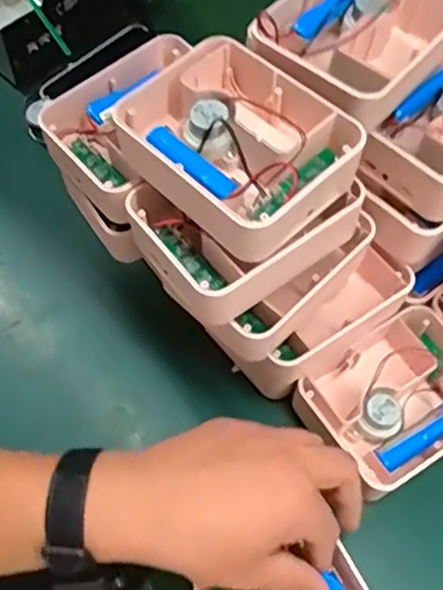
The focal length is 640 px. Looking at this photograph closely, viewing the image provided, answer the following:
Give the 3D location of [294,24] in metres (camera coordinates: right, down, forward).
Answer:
(0.048, -0.182, 0.429)

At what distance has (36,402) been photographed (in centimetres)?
51.6

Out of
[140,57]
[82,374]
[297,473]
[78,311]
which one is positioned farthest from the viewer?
[78,311]

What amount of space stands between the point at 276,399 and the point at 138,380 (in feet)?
0.792

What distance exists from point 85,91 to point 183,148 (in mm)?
112

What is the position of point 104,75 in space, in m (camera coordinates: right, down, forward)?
(-0.085, -0.158, 0.450)

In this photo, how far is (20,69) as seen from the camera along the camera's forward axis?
2.173 feet

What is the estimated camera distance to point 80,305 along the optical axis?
63.6cm

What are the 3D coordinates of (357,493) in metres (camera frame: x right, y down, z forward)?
(0.087, 0.128, 0.430)

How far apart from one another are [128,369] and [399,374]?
1.036 feet

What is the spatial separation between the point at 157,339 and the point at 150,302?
0.154ft

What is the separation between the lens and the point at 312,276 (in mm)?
424

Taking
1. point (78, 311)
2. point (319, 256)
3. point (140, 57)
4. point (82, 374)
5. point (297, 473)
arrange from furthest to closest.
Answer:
point (78, 311) → point (82, 374) → point (140, 57) → point (319, 256) → point (297, 473)

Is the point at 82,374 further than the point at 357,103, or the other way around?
the point at 82,374

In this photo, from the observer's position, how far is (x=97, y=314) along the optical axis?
65.1 centimetres

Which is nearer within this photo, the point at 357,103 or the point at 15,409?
the point at 357,103

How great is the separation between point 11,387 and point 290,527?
0.267 metres

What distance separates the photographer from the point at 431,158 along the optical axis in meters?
0.443

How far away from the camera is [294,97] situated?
400 mm

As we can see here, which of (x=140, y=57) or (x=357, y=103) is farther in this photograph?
(x=140, y=57)

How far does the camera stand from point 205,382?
2.369 ft

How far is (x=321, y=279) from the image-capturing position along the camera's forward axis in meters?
0.425
